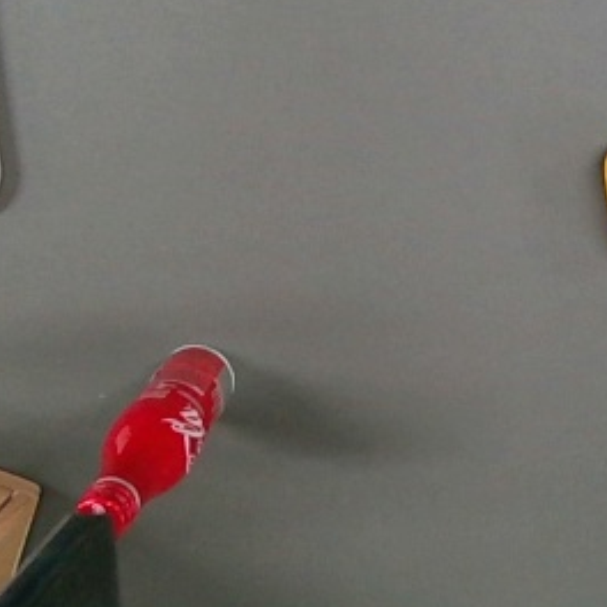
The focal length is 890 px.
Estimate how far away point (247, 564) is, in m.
0.658
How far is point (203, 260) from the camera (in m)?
0.606
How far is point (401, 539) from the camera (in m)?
0.653
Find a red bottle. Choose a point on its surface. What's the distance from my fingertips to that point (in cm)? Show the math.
Where the fingertips would meet: pixel (367, 530), depth ≈ 15.5 cm
Red bottle: pixel (152, 444), depth ≈ 49.3 cm
Forward = object depth - fingertip depth = 49.3 - 15.5 = 33.8 cm
Right of the fingertips ≈ -14.1 cm
Down from the fingertips ≈ 6.9 cm
Straight-line distance = √(forward² + right² + down²) = √(33.8² + (-14.1)² + 6.9²) = 37.3 cm
